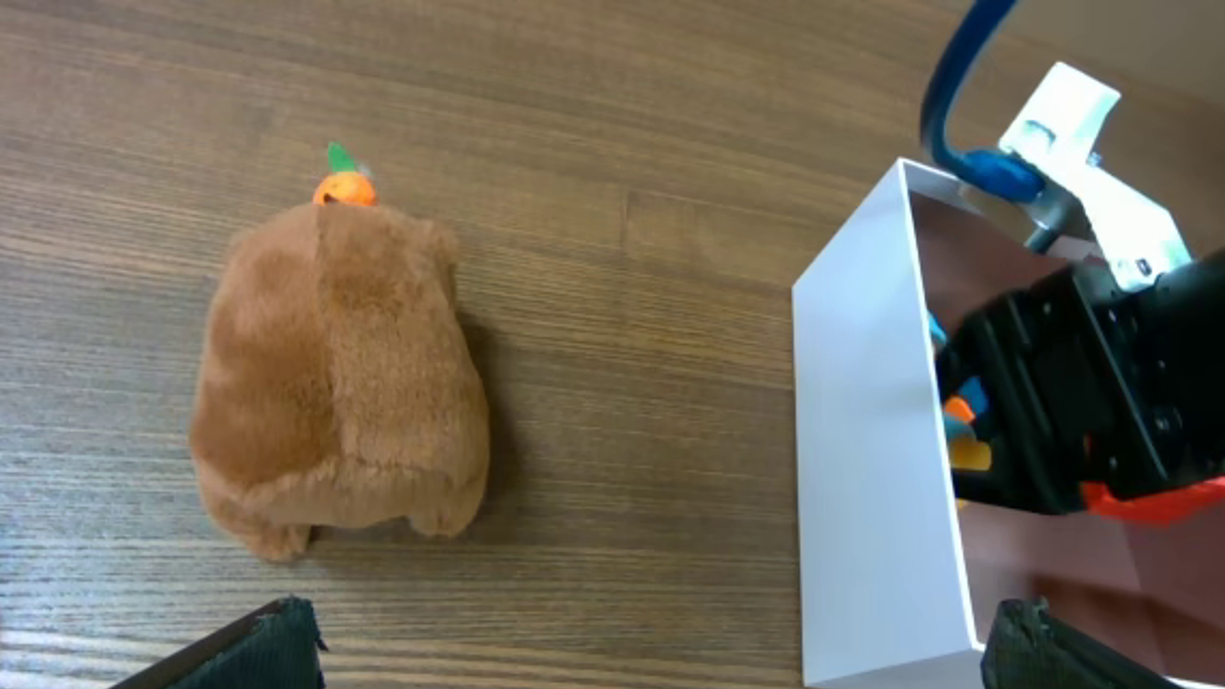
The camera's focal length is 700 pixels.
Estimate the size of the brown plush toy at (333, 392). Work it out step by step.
True span ~ 9.0 cm
Edge pixels: (307, 207), (353, 525)
Apparent span = sqrt((353 - 307)**2 + (525 - 207)**2) = 321 px
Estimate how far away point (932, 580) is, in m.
0.20
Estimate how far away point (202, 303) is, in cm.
25.2
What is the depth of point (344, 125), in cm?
31.0
